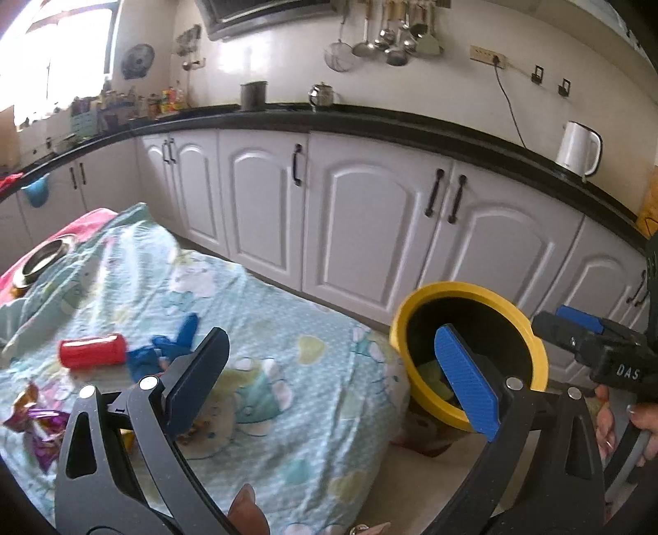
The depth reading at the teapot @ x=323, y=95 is 95.5 cm.
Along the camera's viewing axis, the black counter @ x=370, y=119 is 54.6 cm out.
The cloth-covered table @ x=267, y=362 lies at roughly 22.0 cm from the camera.
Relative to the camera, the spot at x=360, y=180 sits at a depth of 65.5 cm.
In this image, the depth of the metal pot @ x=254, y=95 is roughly 97.4 cm.
